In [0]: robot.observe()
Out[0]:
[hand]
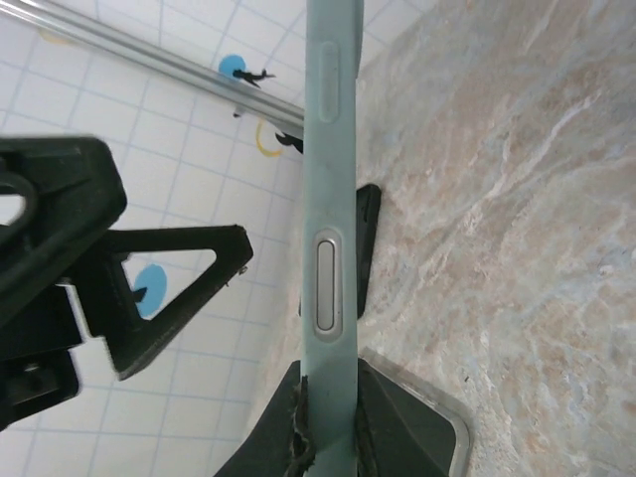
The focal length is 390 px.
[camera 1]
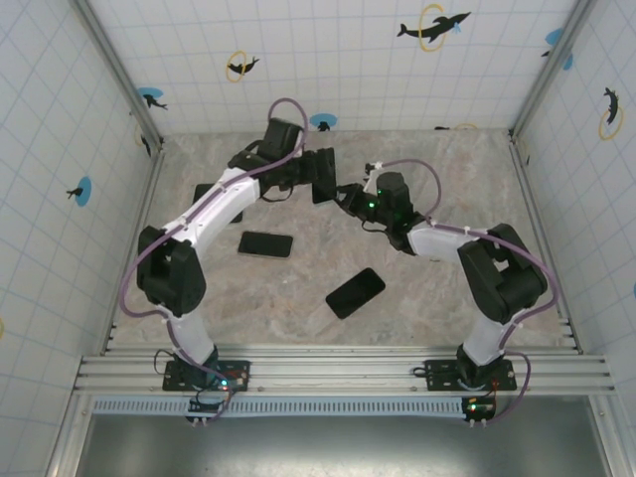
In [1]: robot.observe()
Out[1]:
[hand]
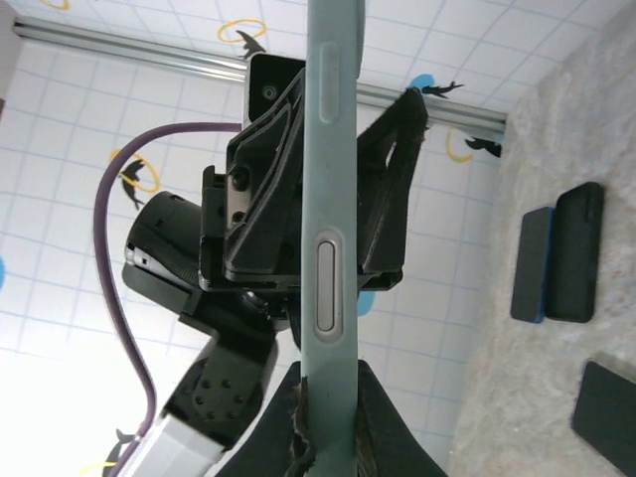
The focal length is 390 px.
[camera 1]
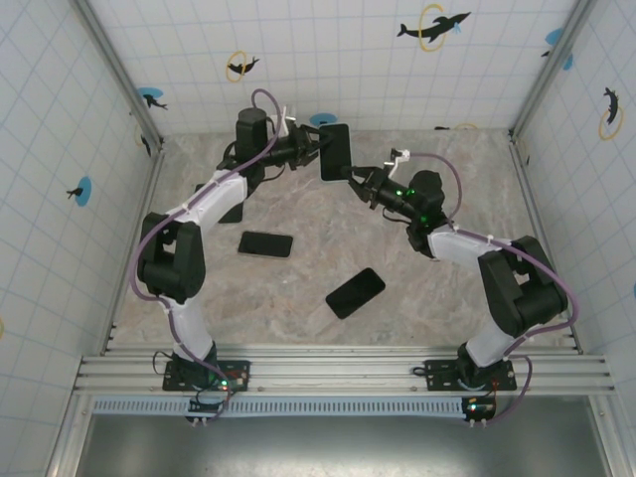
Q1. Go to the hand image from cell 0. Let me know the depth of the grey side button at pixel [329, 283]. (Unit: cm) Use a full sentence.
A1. Measured from the camera, the grey side button at pixel [329, 283] is 7.4 centimeters away.

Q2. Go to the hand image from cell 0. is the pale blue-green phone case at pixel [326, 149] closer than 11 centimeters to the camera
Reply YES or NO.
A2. YES

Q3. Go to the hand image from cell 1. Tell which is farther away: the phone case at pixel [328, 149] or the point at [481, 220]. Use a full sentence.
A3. Of the phone case at pixel [328, 149] and the point at [481, 220], the camera is farther from the point at [481, 220].

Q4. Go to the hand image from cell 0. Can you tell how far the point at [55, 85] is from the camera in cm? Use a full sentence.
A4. The z-distance from the camera to the point at [55, 85] is 59.5 centimeters.

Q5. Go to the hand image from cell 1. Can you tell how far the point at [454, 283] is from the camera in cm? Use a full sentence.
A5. The scene depth at the point at [454, 283] is 73.1 centimeters.

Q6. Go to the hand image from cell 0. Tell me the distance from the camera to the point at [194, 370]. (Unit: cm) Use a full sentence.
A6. The point at [194, 370] lies at roughly 64.8 centimeters from the camera.

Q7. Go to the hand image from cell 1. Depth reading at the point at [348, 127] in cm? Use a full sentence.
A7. In camera coordinates, the point at [348, 127] has a depth of 7.9 centimeters.

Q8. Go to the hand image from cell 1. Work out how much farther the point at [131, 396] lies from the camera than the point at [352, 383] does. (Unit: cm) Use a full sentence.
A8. Subtracting the depth of the point at [352, 383] from that of the point at [131, 396] gives 63.0 centimeters.

